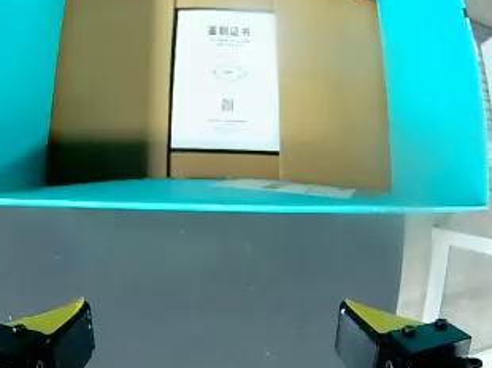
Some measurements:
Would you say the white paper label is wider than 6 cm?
yes

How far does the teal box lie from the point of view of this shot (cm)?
roughly 25 cm

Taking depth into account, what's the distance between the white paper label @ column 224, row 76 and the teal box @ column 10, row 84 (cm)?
roughly 22 cm

